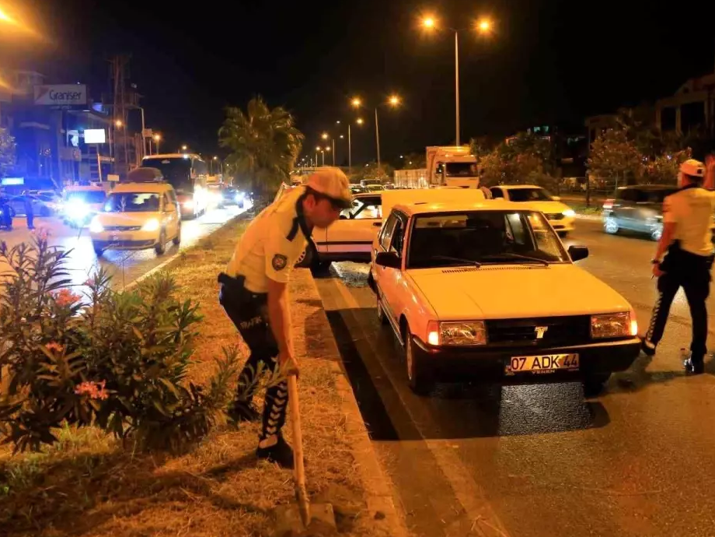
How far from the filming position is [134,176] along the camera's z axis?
3320 cm

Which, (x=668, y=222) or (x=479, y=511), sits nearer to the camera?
(x=479, y=511)

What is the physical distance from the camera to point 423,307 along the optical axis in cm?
535

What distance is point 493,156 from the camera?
40221 mm

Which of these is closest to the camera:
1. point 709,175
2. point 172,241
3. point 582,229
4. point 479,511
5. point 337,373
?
point 479,511

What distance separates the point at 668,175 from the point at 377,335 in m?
25.0

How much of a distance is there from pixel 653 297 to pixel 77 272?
31.1ft

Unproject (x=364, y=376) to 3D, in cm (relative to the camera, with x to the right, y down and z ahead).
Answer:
(6, 101, 664)

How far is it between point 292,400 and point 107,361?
902 mm

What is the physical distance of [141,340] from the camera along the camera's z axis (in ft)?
11.0

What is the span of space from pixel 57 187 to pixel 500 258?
2164 inches

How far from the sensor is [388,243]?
781 cm

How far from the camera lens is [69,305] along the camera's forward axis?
11.3ft

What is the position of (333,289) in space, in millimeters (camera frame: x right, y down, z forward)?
(-397, 360, 11875)

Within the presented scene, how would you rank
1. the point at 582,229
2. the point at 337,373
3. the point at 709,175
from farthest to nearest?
1. the point at 582,229
2. the point at 709,175
3. the point at 337,373

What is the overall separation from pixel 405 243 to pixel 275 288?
3276mm

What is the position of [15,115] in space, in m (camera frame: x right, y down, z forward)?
(-32.14, -14.32, 66.61)

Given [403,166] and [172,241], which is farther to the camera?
[403,166]

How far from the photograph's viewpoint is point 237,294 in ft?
12.7

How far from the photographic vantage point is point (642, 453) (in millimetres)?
4683

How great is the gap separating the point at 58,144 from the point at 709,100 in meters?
60.2

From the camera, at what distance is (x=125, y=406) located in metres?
3.31

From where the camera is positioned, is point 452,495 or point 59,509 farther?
point 452,495
